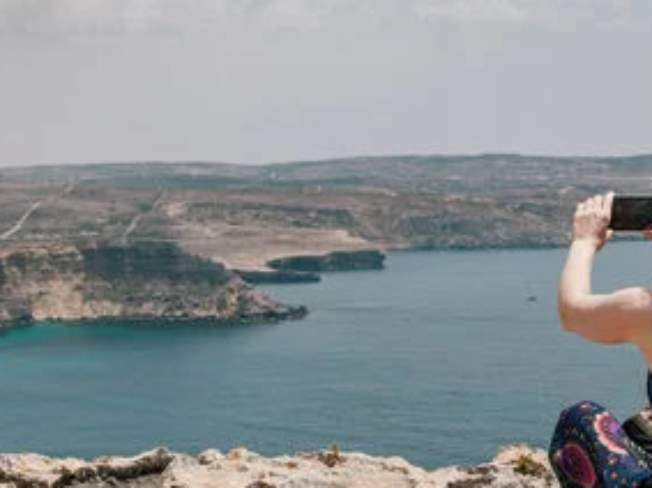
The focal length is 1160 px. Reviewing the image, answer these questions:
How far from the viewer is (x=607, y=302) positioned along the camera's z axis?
5.16 metres

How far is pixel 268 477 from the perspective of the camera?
32.1ft

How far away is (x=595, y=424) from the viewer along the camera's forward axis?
19.9 feet

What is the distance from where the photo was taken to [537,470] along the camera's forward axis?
32.7 feet

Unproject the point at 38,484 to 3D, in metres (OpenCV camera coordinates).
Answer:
(-2.50, 2.10, 10.26)

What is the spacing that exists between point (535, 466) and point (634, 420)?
155 inches

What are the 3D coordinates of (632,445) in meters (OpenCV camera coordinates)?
(1.63, 1.08, 6.07)

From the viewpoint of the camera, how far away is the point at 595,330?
5186mm

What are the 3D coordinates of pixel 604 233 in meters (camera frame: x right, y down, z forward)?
(1.37, -0.05, 5.60)

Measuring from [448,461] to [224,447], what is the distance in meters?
14.5

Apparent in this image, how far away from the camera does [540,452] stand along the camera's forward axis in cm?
1059

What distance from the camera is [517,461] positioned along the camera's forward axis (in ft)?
33.4

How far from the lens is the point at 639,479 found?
578 cm

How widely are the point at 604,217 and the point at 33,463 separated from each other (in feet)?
23.8

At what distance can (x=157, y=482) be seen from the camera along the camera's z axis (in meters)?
10.7

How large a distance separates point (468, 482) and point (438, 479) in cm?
131
